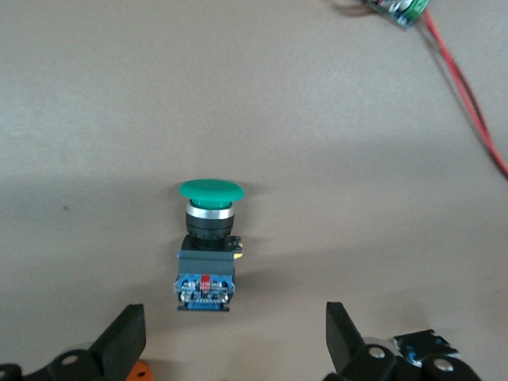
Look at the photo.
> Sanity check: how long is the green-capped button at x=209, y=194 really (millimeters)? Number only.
37
